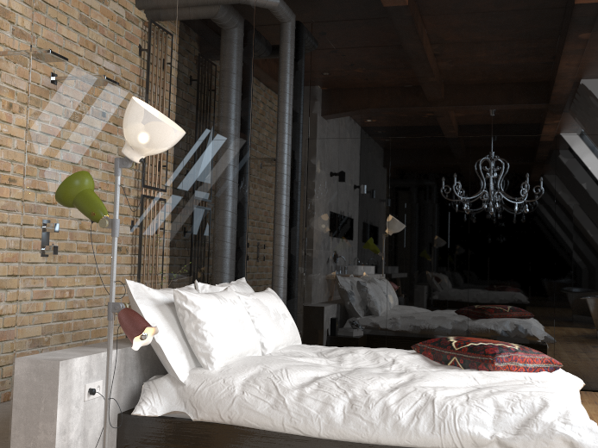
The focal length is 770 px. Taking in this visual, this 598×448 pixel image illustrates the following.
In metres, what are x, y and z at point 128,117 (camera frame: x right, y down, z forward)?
(-0.69, -0.43, 3.05)

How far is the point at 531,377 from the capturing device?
369cm

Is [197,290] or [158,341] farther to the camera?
[197,290]

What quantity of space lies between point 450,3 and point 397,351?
10.9ft

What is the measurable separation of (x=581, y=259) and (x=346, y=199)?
6.37 feet

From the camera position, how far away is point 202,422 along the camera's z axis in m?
3.40

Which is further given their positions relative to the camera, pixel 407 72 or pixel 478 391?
pixel 407 72

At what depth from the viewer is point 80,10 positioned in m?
3.51

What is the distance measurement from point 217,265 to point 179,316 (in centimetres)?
163

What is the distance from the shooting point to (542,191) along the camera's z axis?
6156 mm

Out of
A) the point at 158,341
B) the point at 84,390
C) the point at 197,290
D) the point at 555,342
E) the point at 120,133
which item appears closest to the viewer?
the point at 84,390

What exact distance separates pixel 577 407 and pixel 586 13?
3.93m

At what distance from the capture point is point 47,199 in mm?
3285

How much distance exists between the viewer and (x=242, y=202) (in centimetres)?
574

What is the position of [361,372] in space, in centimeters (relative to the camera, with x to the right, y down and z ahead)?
(29, 70, 361)

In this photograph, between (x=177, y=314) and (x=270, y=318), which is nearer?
(x=177, y=314)

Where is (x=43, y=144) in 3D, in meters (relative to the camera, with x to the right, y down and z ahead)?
(-1.09, -0.34, 3.25)

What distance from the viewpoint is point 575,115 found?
6.12 metres

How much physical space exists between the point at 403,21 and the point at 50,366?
15.0ft

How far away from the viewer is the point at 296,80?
22.1 ft

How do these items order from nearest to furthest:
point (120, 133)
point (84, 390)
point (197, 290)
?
point (84, 390) < point (120, 133) < point (197, 290)

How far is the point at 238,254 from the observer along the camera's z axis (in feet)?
18.6

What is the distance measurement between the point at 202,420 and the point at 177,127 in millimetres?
1289
